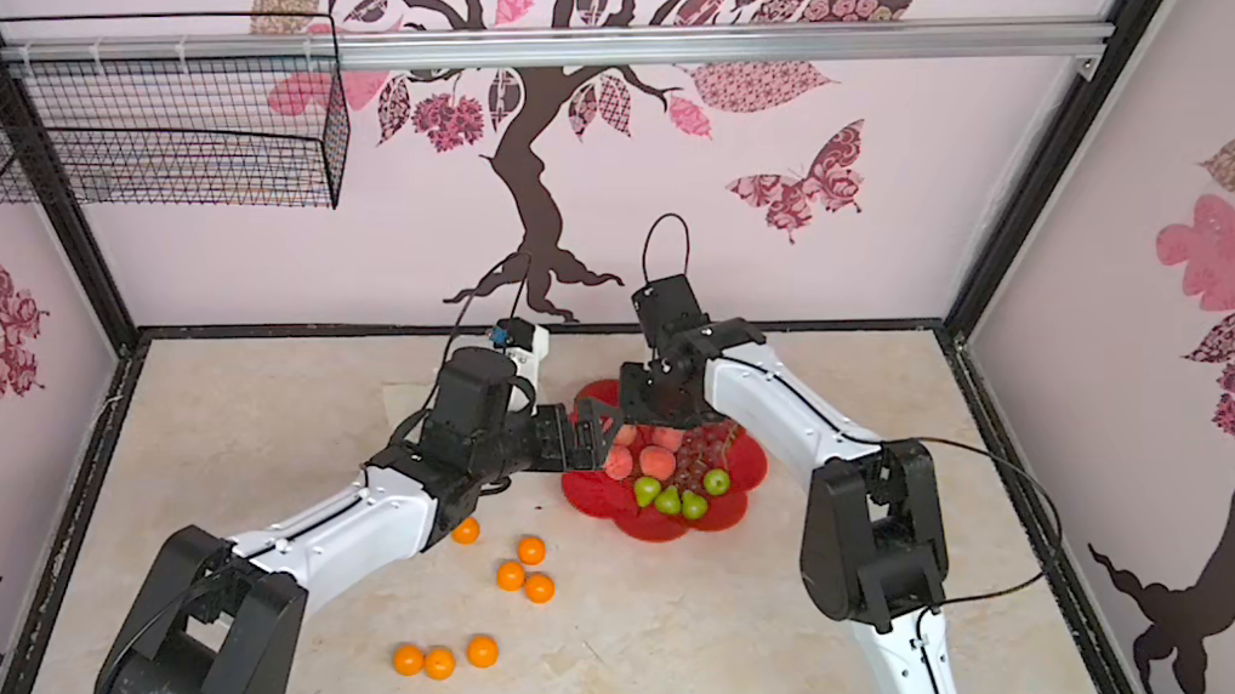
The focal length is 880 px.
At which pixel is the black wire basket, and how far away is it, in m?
(23, 134), 0.983 m
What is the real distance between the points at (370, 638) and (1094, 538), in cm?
85.2
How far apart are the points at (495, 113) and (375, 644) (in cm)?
61.9
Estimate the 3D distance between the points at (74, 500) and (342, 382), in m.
0.368
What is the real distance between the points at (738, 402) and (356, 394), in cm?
55.1
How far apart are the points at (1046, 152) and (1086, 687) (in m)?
0.608
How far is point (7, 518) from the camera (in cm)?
97.1
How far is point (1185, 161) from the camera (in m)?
0.857
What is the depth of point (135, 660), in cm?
51.2
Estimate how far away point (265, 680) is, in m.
0.507
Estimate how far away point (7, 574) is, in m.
0.980
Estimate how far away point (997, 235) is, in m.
1.144
